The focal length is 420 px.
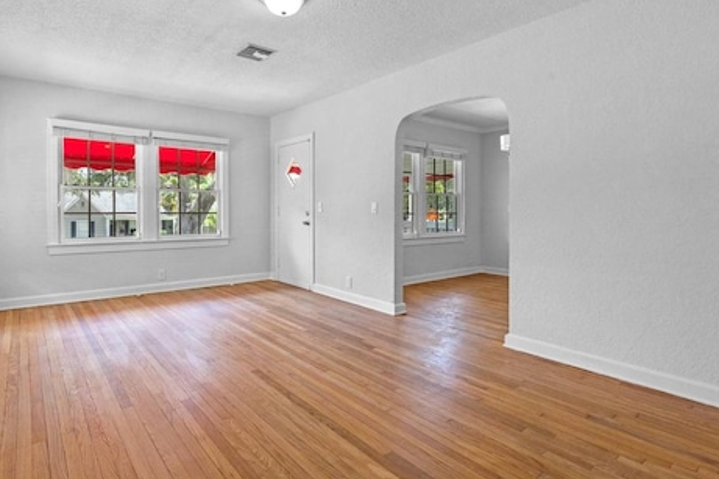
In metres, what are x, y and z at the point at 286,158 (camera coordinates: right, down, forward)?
(-1.17, -1.28, 6.43)

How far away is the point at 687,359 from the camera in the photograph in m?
2.95

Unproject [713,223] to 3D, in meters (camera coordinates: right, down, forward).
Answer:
(2.14, -0.11, 2.81)

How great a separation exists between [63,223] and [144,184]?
1075 millimetres

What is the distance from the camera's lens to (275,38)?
3.61 meters

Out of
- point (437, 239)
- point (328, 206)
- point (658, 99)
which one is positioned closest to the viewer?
point (658, 99)

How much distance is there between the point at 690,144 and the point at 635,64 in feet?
2.11

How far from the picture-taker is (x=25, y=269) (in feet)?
15.2

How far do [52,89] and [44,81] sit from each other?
0.11 meters

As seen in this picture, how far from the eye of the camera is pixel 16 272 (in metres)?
4.59

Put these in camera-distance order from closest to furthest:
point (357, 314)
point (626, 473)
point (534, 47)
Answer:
1. point (626, 473)
2. point (534, 47)
3. point (357, 314)

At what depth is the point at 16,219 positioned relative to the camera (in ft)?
14.9

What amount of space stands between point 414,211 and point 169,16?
4.89 m

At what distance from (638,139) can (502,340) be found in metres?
1.96

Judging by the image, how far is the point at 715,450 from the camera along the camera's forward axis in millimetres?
2353

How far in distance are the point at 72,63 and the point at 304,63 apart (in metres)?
2.42

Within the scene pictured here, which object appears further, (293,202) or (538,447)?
(293,202)

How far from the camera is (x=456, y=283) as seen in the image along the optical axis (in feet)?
23.1

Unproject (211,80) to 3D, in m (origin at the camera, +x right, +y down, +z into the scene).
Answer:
(-1.77, -1.89, 4.72)

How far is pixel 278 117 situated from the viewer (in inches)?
256

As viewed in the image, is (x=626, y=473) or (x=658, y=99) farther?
(x=658, y=99)

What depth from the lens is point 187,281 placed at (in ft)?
19.6

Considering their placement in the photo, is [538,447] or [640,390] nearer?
[538,447]
